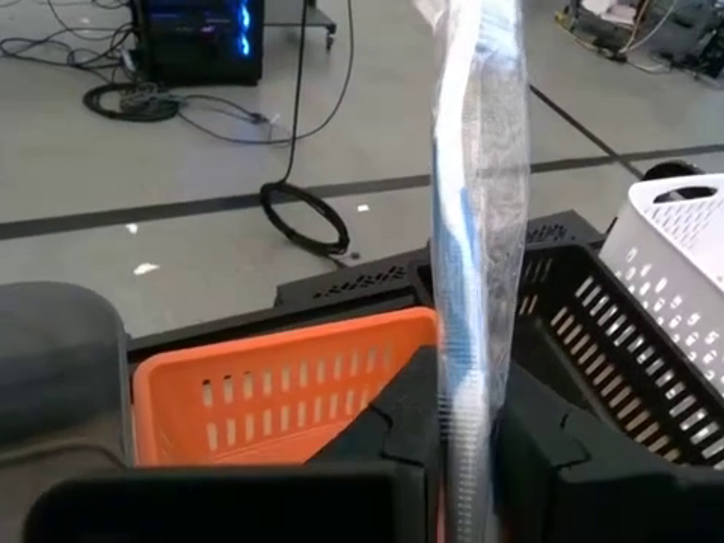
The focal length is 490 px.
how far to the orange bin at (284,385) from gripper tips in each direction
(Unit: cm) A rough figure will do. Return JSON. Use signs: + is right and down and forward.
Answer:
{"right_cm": -6, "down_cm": 5, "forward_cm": 7}
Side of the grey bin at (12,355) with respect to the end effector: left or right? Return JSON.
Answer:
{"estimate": "left"}
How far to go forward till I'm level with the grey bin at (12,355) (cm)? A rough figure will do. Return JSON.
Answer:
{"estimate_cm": 3}
